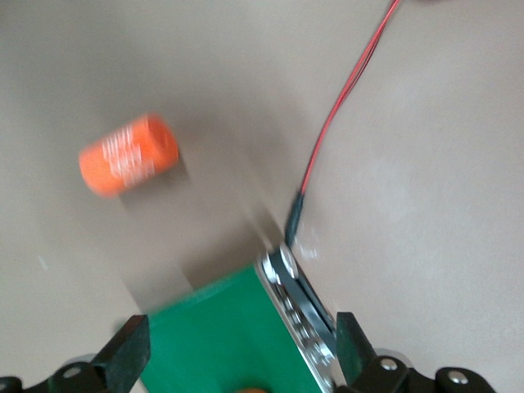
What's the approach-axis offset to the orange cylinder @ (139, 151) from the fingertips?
12.7 centimeters
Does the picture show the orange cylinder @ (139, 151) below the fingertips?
No
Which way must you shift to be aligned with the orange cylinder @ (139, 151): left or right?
Left
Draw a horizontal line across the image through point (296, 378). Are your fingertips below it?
No
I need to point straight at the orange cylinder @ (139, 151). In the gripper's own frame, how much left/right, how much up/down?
Left: 10.2 centimeters, then up: 9.5 centimeters
